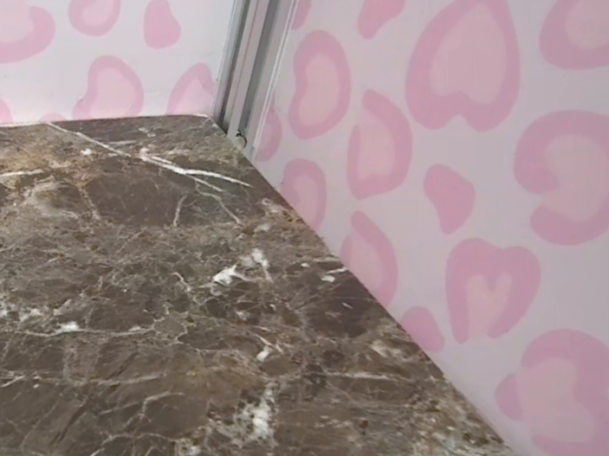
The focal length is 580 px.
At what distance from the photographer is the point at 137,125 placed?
1.452 feet

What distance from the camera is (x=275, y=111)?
1.648 feet

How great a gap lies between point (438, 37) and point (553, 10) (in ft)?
0.20

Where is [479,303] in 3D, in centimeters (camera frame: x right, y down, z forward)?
(9.1, 4.2, 37.5)

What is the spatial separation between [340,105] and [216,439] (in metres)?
0.27

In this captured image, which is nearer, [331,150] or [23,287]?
[23,287]

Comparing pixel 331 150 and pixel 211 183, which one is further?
pixel 331 150

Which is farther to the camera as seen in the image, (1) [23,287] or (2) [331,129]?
(2) [331,129]

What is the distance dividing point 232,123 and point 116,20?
12.1 cm

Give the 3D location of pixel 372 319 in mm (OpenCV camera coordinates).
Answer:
(32, 46, 336)

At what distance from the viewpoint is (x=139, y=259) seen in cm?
31.5

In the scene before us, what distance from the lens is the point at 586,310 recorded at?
0.33m

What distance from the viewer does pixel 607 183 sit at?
12.83 inches

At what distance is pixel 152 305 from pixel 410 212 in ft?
0.61

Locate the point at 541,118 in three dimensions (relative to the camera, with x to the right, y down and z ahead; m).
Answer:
(0.107, -0.047, 0.347)

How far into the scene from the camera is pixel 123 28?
0.44 m

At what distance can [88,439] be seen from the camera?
21.4cm

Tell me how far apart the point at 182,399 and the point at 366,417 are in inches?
3.27

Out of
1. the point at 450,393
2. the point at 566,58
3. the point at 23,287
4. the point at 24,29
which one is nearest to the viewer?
the point at 23,287

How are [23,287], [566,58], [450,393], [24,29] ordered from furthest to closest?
[24,29] → [566,58] → [450,393] → [23,287]

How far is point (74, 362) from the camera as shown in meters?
0.24

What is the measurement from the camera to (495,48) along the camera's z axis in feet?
1.19

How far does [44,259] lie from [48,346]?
0.06m
